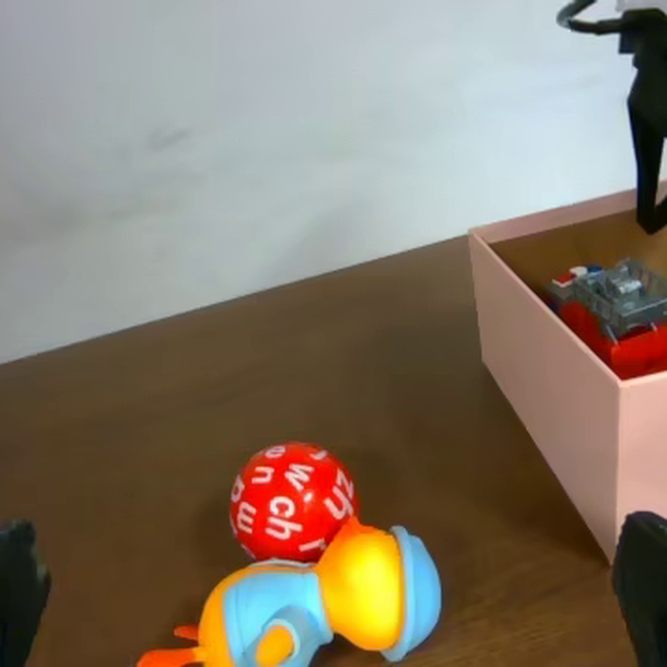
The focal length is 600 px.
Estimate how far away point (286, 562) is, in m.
0.273
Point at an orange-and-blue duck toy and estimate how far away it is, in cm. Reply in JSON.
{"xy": [364, 595], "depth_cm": 24.6}
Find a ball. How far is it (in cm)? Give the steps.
Location: (293, 501)
Endpoints: (249, 550), (328, 455)
Size in the image = √((328 − 249)² + (550 − 455)²) = 124 px
True size ≈ 6.0 cm
Distance from the camera = focal length × true size ÷ size in the image = 600 × 6.0 ÷ 124 = 29.0 cm
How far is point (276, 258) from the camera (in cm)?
63.2
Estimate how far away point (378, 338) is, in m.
0.502
